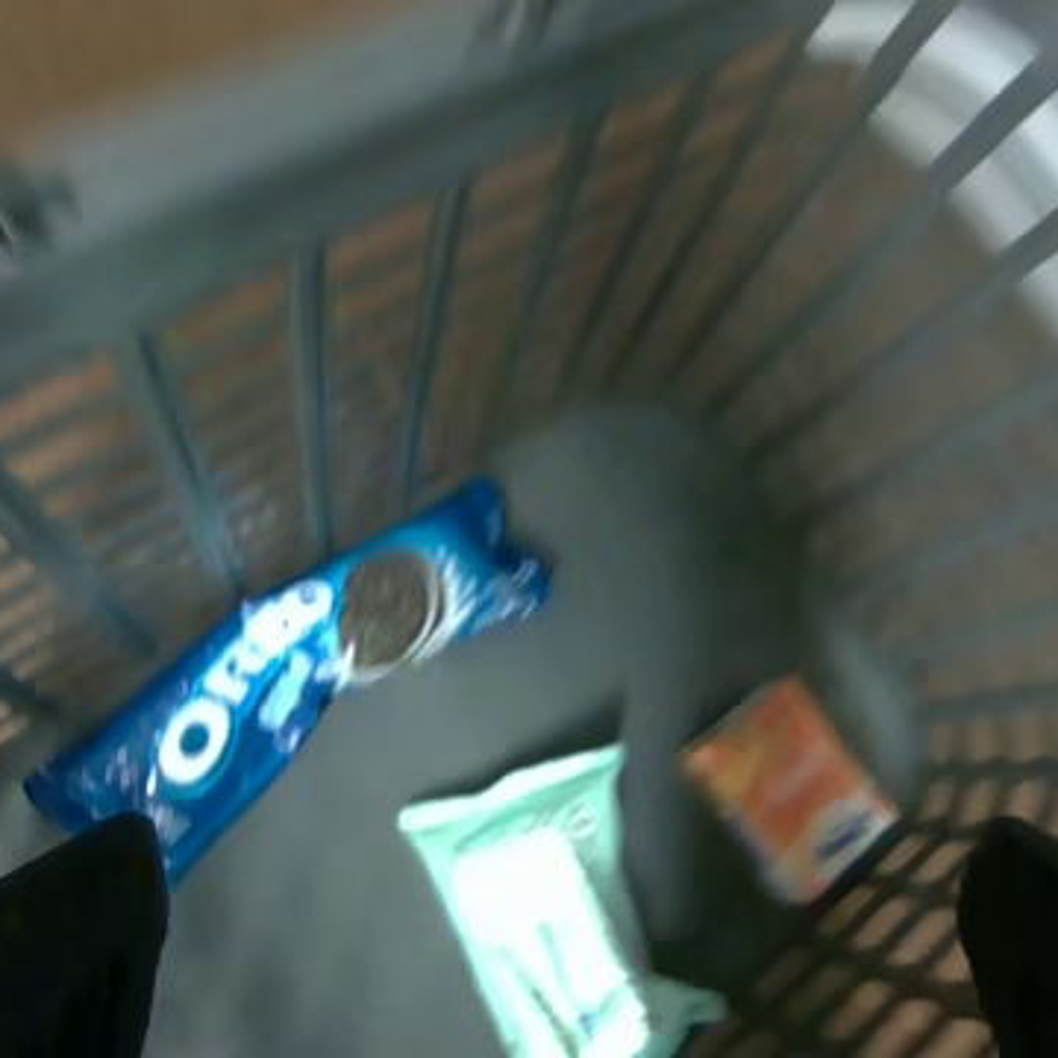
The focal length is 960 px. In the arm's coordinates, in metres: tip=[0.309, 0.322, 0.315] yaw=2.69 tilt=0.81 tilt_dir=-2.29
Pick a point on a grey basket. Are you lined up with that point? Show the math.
Grey basket: pixel (54, 407)
Where the gripper would land, going straight down: (351, 850)
Gap right in the picture ≈ -0.074 m
Gap up in the picture ≈ 0.080 m
Picture right, in the arm's axes = (cos(yaw), sin(yaw)) = (cos(2.69), sin(2.69)) = (-0.900, 0.436)
Picture up, in the arm's axes = (-sin(yaw), cos(yaw)) = (-0.436, -0.900)
Move = gap right × picture right + gap up × picture up = -0.074 × (-0.900, 0.436) + 0.080 × (-0.436, -0.900) = (0.032, -0.104) m
Goal = tip + move = (0.309, 0.322) + (0.032, -0.104) = (0.341, 0.218) m
Length of the move = √(0.032² + (-0.104)²) = 0.109 m
Lined up (within 0.02 m)? 0.109 ≥ 0.02, so no
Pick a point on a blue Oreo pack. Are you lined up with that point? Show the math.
Blue Oreo pack: pixel (189, 750)
Where the gripper would land, going straight down: (351, 850)
Gap right in the picture ≈ -0.061 m
Gap up in the picture ≈ 0.034 m
Picture right, in the arm's axes = (cos(yaw), sin(yaw)) = (cos(2.69), sin(2.69)) = (-0.900, 0.436)
Picture up, in the arm's axes = (-sin(yaw), cos(yaw)) = (-0.436, -0.900)
Move = gap right × picture right + gap up × picture up = -0.061 × (-0.900, 0.436) + 0.034 × (-0.436, -0.900) = (0.040, -0.057) m
Goal = tip + move = (0.309, 0.322) + (0.040, -0.057) = (0.349, 0.265) m
Length of the move = √(0.040² + (-0.057)²) = 0.070 m
Lined up (within 0.02 m)? 0.070 ≥ 0.02, so no
